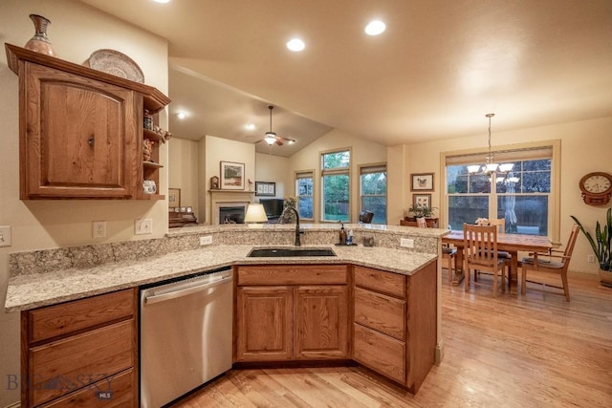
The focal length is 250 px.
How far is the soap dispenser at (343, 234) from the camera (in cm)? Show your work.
Edge pixels: (343, 223), (343, 245)
Physical span ≈ 21.7 cm
Span in the image = 245 − 223 = 22 px
Distance = focal length × physical span ÷ span in the image = 250 × 21.7 ÷ 22 = 246.6 cm
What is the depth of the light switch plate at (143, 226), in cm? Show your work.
Edge pixels: (134, 226), (152, 226)
Physical span ≈ 14.2 cm
Span in the image = 152 − 134 = 18 px
Distance = focal length × physical span ÷ span in the image = 250 × 14.2 ÷ 18 = 197.2 cm
